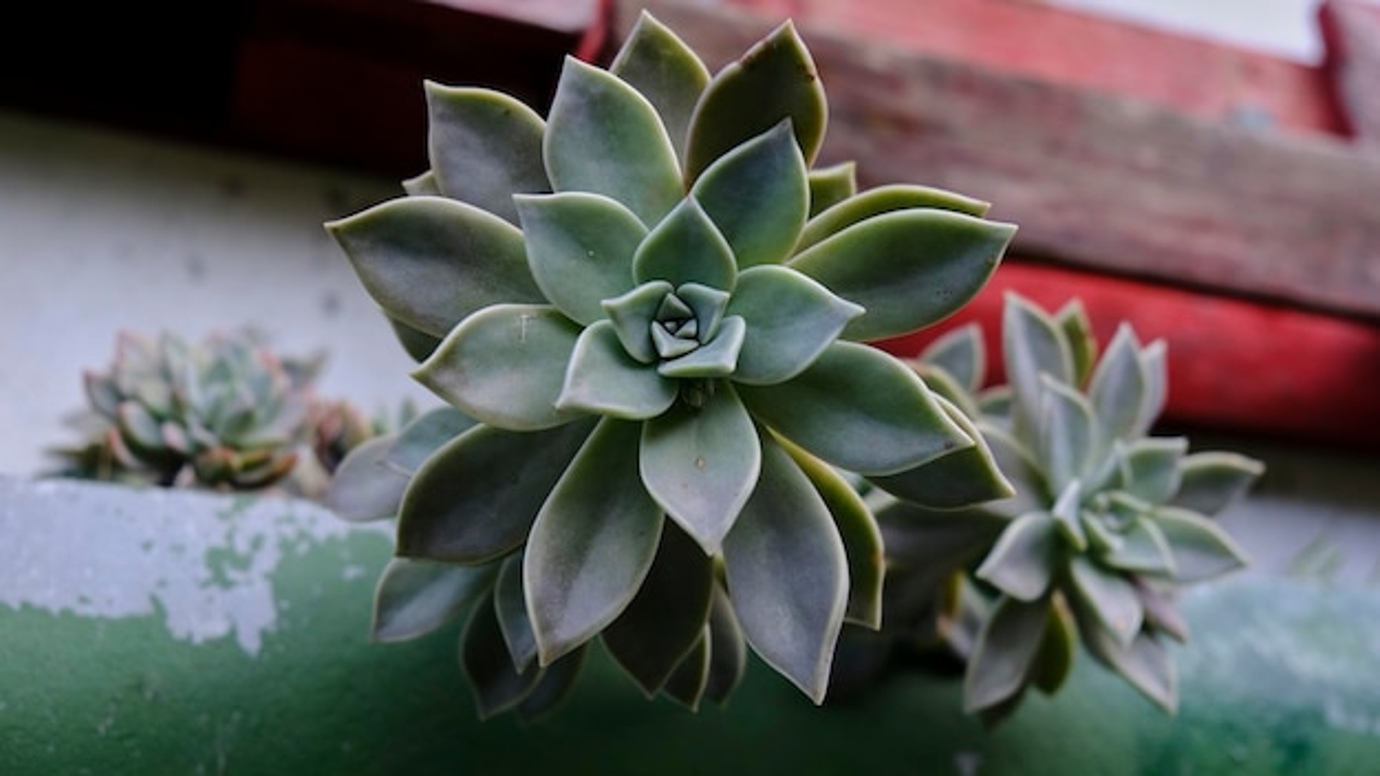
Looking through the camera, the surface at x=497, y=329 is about 35.6 cm away.
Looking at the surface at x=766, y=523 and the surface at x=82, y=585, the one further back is the surface at x=82, y=585.
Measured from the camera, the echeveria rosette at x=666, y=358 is 35.8 cm away.
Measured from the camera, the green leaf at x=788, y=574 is 35.9 cm away.
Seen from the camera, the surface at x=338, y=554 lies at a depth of 45.5 cm.
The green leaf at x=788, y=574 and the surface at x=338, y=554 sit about 14.1 cm from each other.
